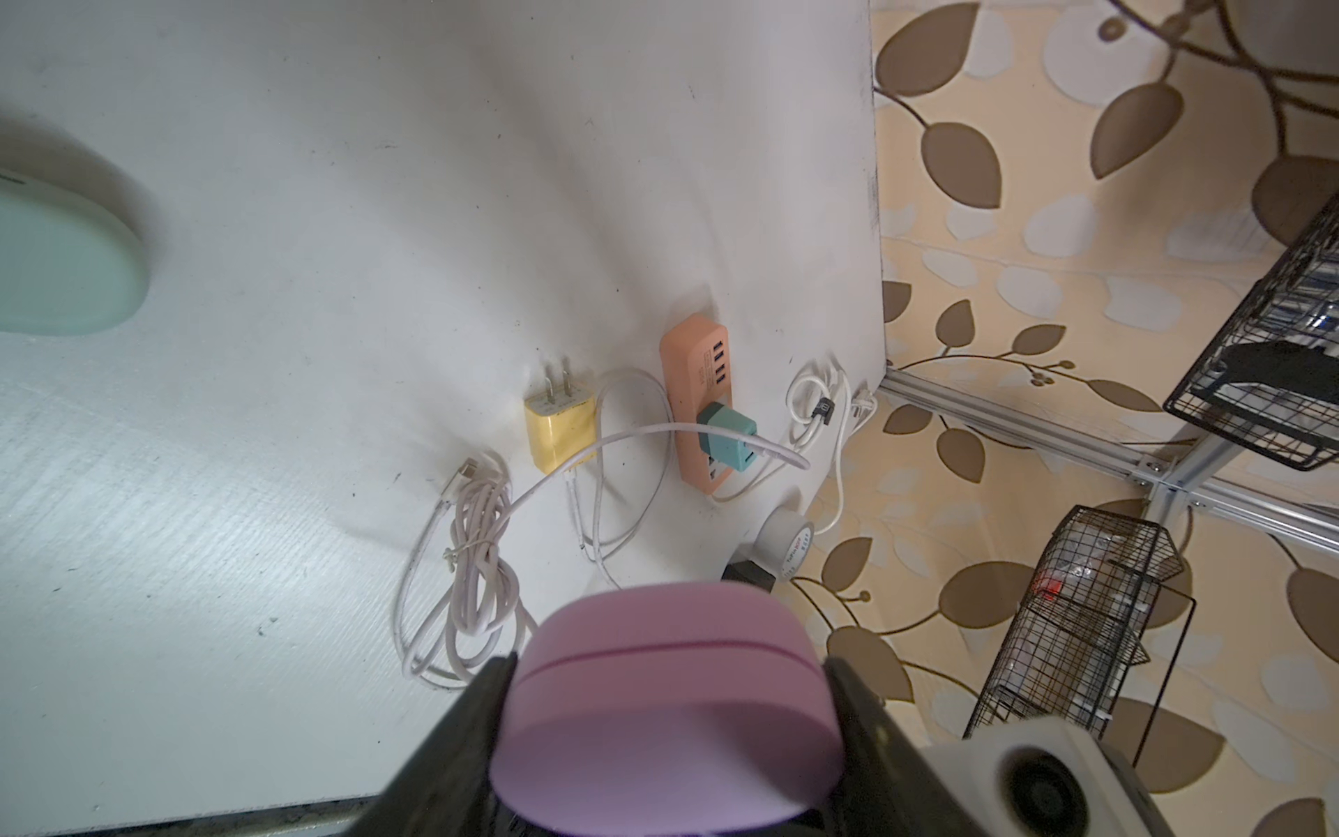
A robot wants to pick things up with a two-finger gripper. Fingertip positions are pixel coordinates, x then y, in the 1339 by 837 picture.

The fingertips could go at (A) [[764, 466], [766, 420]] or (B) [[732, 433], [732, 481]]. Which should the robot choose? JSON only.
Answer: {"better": "A", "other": "misses"}

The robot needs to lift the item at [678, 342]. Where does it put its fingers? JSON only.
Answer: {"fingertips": [[764, 466], [766, 418]]}

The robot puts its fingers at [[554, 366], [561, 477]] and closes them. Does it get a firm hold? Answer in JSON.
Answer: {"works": true}

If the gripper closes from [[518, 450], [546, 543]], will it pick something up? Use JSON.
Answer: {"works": false, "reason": "slips"}

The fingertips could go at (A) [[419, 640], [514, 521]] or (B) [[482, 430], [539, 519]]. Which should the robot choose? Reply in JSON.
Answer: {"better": "A", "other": "misses"}

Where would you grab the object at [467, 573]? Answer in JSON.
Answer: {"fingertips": [[408, 555], [522, 572]]}

